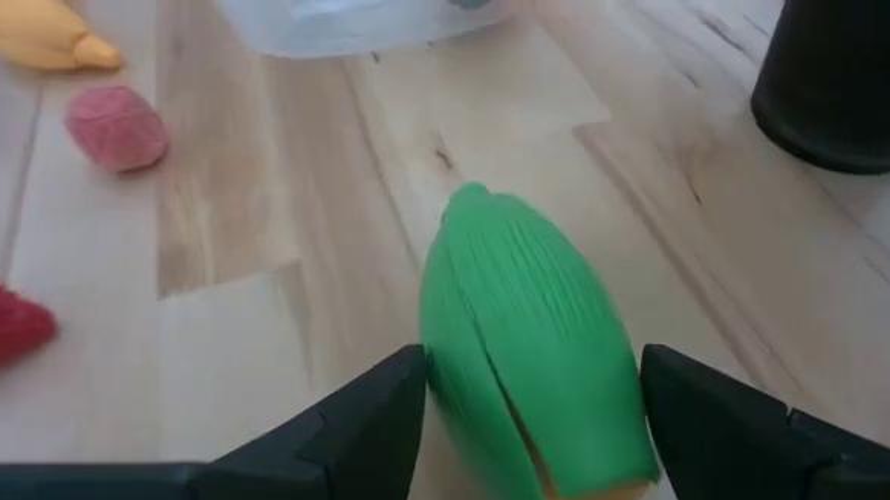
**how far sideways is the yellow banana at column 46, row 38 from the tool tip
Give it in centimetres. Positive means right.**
-19

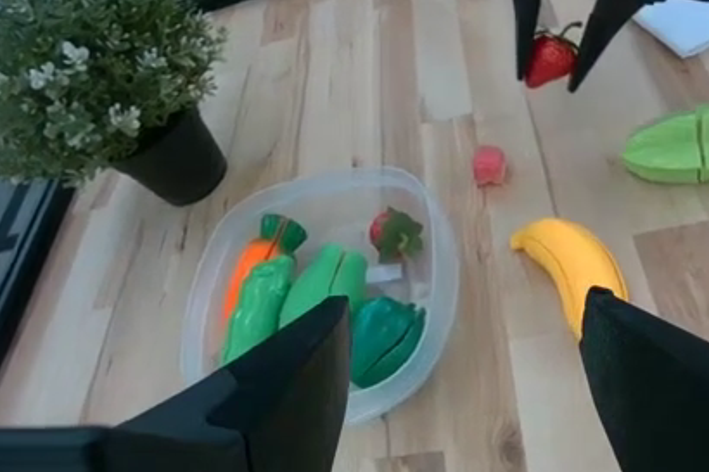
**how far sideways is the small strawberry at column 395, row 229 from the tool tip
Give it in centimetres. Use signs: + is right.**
-2

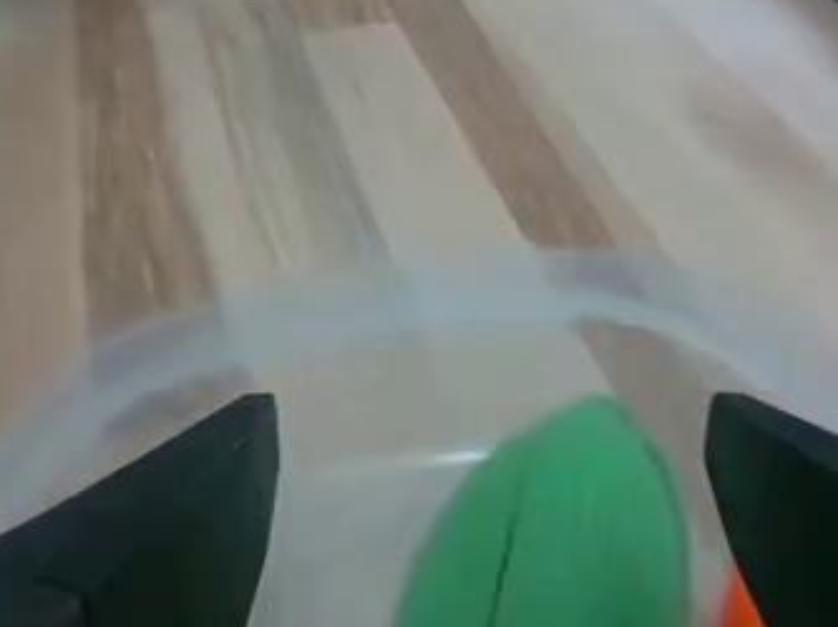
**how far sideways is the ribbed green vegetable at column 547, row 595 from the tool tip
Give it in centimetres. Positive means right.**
1

